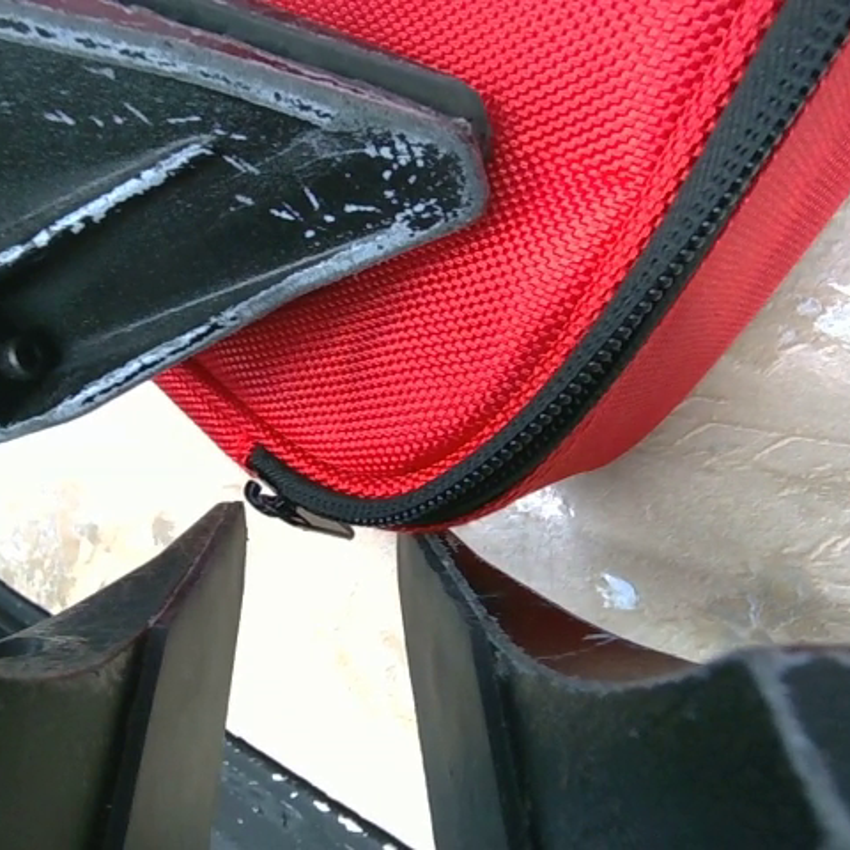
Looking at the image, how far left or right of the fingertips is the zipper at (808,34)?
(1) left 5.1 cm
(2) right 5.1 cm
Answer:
(2) right 5.1 cm
